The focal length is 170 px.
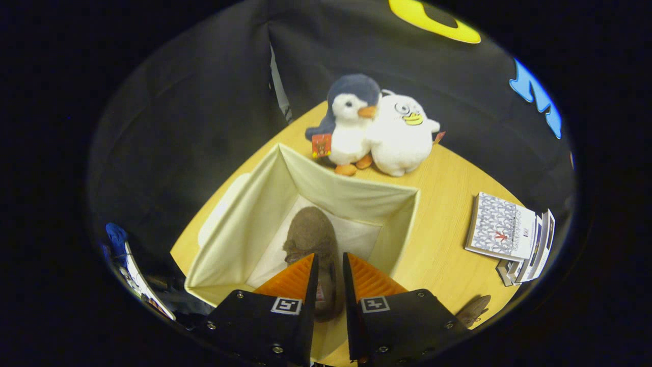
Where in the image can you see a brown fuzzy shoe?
(311, 232)

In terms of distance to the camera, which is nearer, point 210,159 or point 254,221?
point 254,221

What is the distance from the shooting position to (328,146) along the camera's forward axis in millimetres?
327

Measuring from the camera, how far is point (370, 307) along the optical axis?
6.1 cm

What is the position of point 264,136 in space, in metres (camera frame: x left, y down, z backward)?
(0.352, -0.327, -0.798)

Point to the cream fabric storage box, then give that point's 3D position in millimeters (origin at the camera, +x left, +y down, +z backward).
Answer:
(351, 185), at (-24, -6, -195)

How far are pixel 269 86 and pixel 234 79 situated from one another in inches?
7.78

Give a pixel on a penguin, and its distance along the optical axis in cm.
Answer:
(349, 123), 28.6 cm

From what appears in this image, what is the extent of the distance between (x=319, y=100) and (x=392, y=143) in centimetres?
54.0

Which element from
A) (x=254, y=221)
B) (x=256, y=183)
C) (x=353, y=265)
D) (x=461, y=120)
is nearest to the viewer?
(x=353, y=265)

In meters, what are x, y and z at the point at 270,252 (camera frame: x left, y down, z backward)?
(0.118, 0.140, -0.294)

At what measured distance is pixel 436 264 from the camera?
274 mm

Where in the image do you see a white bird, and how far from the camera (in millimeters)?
[402,137], 291 millimeters

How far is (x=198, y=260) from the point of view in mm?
131

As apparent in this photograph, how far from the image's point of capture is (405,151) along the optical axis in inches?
11.95

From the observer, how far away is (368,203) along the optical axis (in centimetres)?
22.5

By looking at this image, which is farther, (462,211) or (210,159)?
(210,159)

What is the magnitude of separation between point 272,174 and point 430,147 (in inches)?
12.79

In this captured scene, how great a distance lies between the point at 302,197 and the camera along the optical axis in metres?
0.335

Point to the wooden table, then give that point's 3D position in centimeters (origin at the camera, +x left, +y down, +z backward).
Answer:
(445,175), at (-32.0, -4.6, -38.4)

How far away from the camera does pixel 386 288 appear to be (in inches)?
3.31

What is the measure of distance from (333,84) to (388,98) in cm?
12.4
